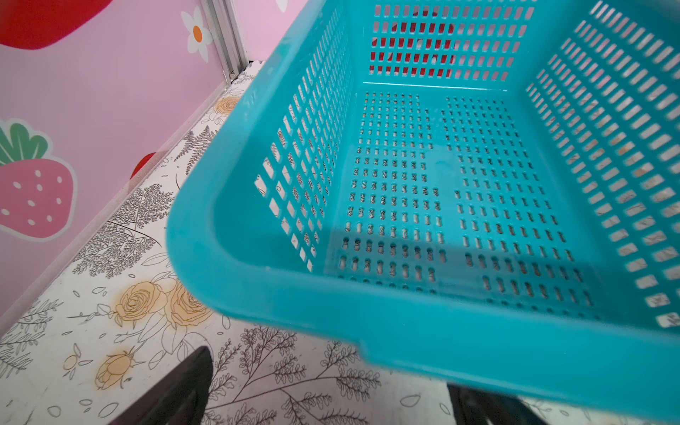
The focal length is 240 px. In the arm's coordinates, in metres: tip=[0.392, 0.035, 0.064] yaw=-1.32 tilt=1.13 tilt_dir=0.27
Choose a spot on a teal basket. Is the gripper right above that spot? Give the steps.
Teal basket: at (428, 202)
Where the gripper would land: (328, 360)
Gap right in the picture ≈ 0.084 m
Gap up in the picture ≈ 0.117 m
Picture right, in the arm's axes = (cos(yaw), sin(yaw)) = (cos(-1.32), sin(-1.32)) = (0.248, -0.969)
Picture up, in the arm's axes = (-sin(yaw), cos(yaw)) = (0.969, 0.248)
Move = gap right × picture right + gap up × picture up = 0.084 × (0.248, -0.969) + 0.117 × (0.969, 0.248) = (0.134, -0.052) m
Goal = tip + move = (0.392, 0.035) + (0.134, -0.052) = (0.526, -0.017) m
Length of the move = √(0.134² + (-0.052)²) = 0.144 m
Lined up (within 0.02 m)? 0.144 ≥ 0.02, so no
